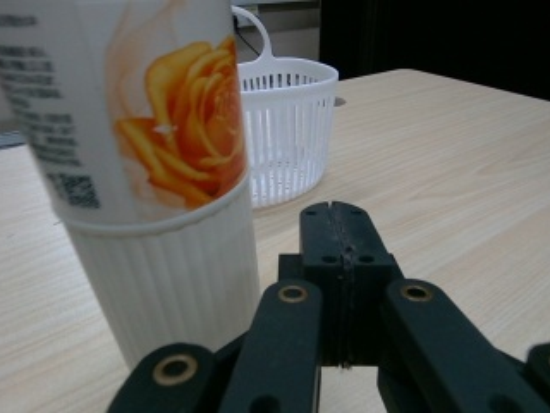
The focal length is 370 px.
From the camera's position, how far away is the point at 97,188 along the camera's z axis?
9.4 centimetres

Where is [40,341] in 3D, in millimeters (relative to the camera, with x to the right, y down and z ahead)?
(-128, 74, 212)

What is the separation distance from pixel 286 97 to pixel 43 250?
0.682 ft

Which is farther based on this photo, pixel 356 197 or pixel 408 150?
pixel 408 150

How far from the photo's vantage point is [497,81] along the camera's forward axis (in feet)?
3.72

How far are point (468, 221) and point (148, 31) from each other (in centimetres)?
28.0

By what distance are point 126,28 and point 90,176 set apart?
0.04 meters

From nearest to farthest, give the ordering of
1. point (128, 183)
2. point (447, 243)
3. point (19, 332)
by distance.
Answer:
1. point (128, 183)
2. point (19, 332)
3. point (447, 243)

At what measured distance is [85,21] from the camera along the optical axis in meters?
0.07

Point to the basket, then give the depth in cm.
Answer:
(286, 129), 27.9 cm

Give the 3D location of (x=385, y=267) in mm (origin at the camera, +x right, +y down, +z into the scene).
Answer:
(24, 13, 77)

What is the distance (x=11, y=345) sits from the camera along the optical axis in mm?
211

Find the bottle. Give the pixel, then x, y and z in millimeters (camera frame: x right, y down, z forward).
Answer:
[152, 172], at (-30, -8, 94)

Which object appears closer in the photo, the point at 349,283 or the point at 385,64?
the point at 349,283

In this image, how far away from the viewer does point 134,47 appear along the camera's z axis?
0.261ft

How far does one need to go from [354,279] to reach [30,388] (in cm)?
18.9

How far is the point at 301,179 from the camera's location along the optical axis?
313 millimetres

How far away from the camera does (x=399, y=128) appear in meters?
0.46

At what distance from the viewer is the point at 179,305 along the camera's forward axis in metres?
0.12
